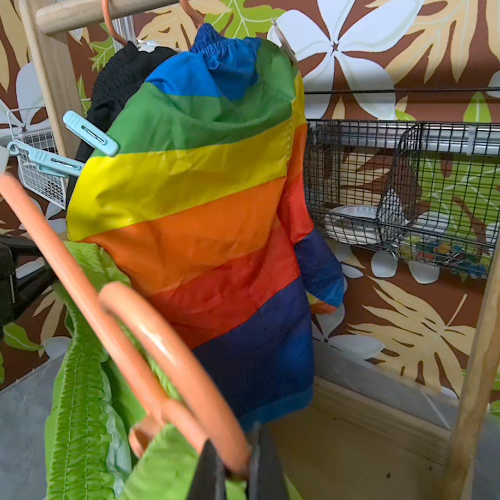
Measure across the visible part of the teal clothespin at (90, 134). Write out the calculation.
Real span ≈ 4.5 cm
Opposite edges: (63, 115), (117, 153)
Span in pixels = sqrt((117 - 63)^2 + (153 - 115)^2) = 66 px
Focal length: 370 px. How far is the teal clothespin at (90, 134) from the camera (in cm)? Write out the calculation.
Distance from the camera = focal length * real span / span in pixels = 370 * 4.5 / 66 = 25.2 cm
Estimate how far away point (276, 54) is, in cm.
33.4
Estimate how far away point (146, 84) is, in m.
0.283
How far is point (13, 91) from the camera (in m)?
0.655
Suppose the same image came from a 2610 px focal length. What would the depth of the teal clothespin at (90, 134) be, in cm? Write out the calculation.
Distance from the camera = focal length * real span / span in pixels = 2610 * 4.5 / 66 = 178.0 cm
